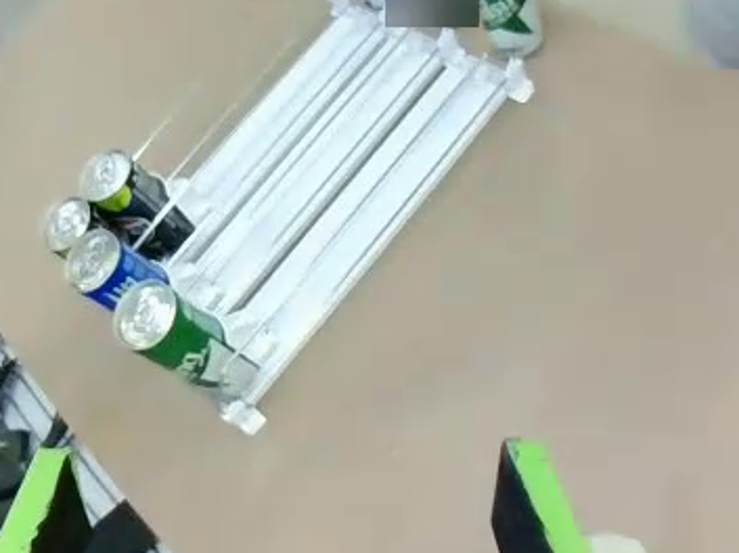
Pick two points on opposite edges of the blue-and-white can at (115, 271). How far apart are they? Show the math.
Real span ≈ 4.7 cm
Edge pixels: (95, 300), (131, 249)
Span in the image = √((131 - 95)² + (300 - 249)²) = 62 px
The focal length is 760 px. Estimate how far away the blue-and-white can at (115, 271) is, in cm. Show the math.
Depth = focal length · real span / span in the image = 760 · 4.7 / 62 = 57.6 cm
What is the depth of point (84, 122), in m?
0.864
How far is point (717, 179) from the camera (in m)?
0.535
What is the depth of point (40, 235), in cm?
80.8
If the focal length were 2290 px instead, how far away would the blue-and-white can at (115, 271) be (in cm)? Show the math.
Depth = focal length · real span / span in the image = 2290 · 4.7 / 62 = 173.6 cm
